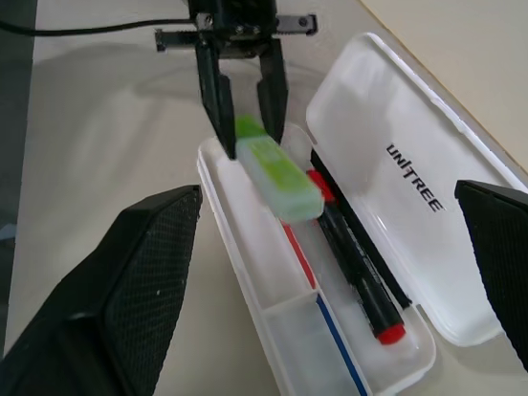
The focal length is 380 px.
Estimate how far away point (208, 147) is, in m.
0.287
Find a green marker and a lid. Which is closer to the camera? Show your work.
Green marker: pixel (292, 195), depth ≈ 19.0 cm
Lid: pixel (394, 146), depth ≈ 24.2 cm
Compare the depths: 19.0 < 24.2
Closer: green marker
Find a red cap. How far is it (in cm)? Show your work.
Position in the image: (392, 336)
Endpoints: (381, 342), (403, 328)
Apparent size = √((403 − 381)² + (342 − 328)²) = 26 px
Real size ≈ 1.5 cm
Depth = focal length × real size ÷ apparent size = 380 × 1.5 ÷ 26 = 21.9 cm
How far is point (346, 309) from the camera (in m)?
0.224
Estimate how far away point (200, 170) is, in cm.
27.3
